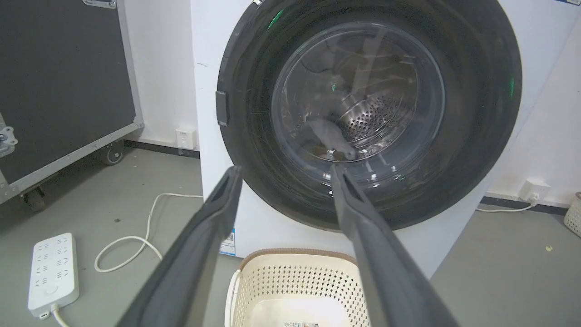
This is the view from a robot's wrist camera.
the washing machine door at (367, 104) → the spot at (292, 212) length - 0.276 m
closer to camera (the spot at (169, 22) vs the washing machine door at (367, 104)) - the washing machine door at (367, 104)
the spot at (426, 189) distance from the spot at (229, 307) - 0.424 m
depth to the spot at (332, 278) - 0.554 m
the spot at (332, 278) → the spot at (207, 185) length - 0.386 m
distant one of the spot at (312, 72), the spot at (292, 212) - the spot at (292, 212)
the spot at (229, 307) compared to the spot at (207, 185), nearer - the spot at (229, 307)
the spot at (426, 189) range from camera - 0.418 m
